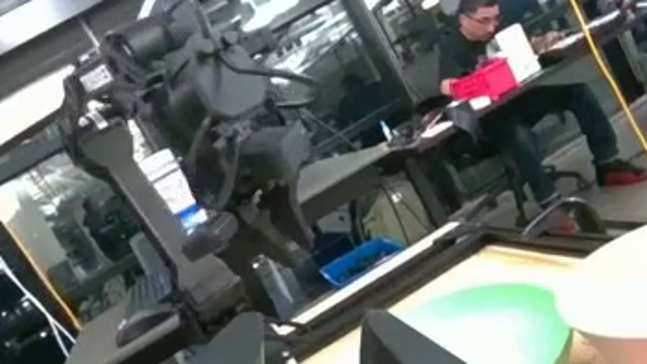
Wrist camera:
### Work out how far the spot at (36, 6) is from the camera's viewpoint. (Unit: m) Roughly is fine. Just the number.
3.5

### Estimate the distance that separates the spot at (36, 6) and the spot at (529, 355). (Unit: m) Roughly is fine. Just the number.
3.7

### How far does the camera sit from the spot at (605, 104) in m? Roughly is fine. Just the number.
3.5

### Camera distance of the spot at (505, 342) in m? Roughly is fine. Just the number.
0.6

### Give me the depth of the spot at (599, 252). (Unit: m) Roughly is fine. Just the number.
0.5

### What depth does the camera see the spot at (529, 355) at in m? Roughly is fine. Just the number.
0.5

